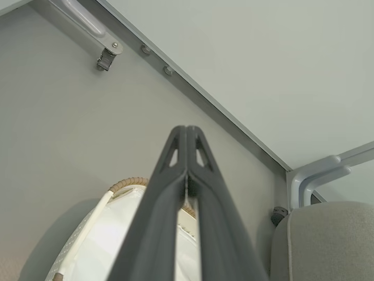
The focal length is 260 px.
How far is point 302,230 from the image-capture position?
2.194ft

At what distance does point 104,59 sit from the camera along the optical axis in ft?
1.973

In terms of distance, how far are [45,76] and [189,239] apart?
0.455 metres

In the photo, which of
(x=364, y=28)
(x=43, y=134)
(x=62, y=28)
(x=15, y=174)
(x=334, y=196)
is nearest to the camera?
(x=15, y=174)

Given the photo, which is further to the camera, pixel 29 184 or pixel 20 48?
pixel 20 48

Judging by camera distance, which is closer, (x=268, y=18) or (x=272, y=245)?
(x=268, y=18)

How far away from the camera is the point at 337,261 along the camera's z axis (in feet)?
1.849

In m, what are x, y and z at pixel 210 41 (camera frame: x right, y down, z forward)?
(0.063, -0.260, 0.661)

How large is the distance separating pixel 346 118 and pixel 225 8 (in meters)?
0.465

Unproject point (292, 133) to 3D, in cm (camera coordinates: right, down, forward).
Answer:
(33.3, -2.2, 81.8)

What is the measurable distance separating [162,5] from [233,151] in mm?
510

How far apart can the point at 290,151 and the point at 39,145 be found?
29.31 inches

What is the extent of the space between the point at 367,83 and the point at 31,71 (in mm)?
799

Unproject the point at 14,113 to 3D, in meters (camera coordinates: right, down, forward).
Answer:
(-0.328, -0.050, 0.470)

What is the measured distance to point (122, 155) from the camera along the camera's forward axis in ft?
1.944

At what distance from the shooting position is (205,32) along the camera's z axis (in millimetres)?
643

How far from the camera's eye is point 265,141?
0.869 metres

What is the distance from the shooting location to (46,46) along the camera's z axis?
56.8 cm

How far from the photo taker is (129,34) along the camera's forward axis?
2.540 ft

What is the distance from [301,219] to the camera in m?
0.694

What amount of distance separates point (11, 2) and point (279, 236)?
833 millimetres

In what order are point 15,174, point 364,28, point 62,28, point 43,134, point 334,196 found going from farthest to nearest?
point 334,196, point 62,28, point 364,28, point 43,134, point 15,174

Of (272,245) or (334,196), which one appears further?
(334,196)
